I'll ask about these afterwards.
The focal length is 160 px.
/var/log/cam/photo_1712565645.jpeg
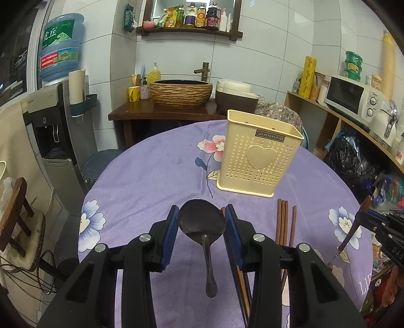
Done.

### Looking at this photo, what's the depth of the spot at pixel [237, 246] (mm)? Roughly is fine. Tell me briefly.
Close to 77 millimetres.

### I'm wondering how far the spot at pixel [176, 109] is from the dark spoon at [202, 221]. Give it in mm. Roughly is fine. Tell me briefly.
approx 776 millimetres

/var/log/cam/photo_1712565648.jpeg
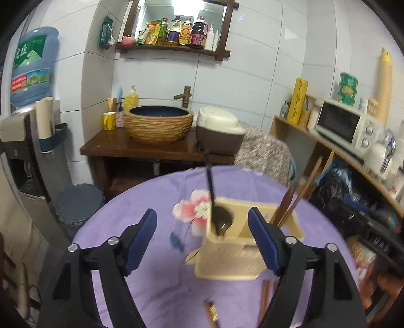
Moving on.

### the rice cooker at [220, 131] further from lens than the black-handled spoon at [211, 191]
Yes

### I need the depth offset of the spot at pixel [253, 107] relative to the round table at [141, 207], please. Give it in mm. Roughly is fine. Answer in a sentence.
The spot at pixel [253, 107] sits 724 millimetres further back.

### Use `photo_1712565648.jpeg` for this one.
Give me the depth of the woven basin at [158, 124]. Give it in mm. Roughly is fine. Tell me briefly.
Roughly 637 millimetres from the viewpoint.

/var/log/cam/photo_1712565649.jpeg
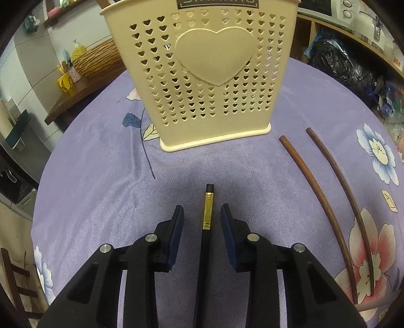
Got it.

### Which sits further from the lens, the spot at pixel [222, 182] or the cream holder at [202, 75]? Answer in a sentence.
It would be the spot at pixel [222, 182].

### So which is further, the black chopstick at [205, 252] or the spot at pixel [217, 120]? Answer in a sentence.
The spot at pixel [217, 120] is the farther one.

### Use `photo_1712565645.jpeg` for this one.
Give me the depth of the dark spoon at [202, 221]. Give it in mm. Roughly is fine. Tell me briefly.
Depth: 109 millimetres.

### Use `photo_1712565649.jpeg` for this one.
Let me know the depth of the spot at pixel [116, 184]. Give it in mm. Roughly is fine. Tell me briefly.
150 millimetres from the camera.

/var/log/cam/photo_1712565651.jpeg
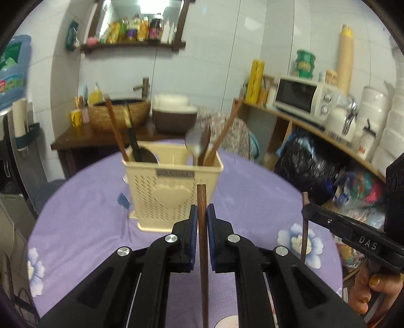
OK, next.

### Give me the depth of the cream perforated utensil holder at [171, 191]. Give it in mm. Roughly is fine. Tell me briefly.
Roughly 224 millimetres from the viewpoint.

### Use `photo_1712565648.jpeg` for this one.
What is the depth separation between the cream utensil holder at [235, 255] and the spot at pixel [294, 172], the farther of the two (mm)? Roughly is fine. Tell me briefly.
833 millimetres.

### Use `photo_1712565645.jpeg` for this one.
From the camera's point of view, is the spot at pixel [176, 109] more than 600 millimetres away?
Yes

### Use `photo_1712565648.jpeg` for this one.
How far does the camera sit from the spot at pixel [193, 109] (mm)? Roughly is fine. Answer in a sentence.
That's 1044 millimetres.

